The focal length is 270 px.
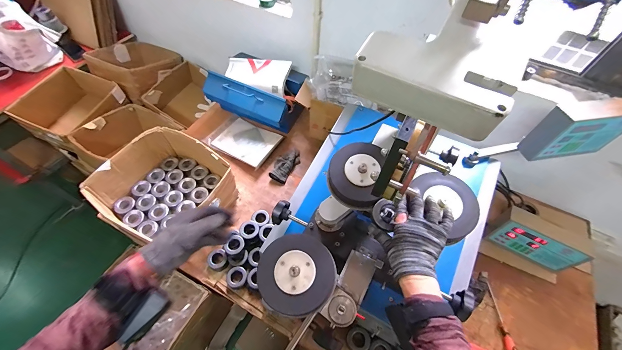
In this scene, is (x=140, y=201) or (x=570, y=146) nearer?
(x=570, y=146)

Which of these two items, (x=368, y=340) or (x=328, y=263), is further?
(x=368, y=340)

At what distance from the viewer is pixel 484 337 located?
0.766 meters

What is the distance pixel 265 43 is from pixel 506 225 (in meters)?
1.126

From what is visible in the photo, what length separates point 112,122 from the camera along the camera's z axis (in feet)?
3.885

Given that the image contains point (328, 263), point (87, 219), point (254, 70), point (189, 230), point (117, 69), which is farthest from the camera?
point (87, 219)

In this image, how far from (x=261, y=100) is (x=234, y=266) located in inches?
23.39

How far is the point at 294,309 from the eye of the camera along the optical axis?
0.444 metres

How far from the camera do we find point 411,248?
1.445 feet

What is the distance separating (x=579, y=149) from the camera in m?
0.732

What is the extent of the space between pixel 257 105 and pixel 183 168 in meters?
0.356

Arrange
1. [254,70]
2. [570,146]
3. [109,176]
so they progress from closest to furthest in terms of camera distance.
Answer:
[570,146] → [109,176] → [254,70]

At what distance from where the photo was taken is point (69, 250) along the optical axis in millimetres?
1525

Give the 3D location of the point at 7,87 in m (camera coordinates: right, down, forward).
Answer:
(-1.331, -0.383, 1.184)

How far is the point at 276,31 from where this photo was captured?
1.065 m

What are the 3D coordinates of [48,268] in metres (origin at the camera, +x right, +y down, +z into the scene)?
(-1.429, 0.510, 1.469)

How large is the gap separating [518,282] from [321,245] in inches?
30.06

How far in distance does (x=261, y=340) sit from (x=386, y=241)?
3.439 feet

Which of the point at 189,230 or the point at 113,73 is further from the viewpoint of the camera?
the point at 113,73

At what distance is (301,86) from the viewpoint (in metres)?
1.029

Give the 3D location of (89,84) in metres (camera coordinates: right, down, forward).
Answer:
(-1.042, -0.426, 1.270)

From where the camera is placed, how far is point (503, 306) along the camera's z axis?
2.637ft

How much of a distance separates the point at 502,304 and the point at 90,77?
184.7 centimetres
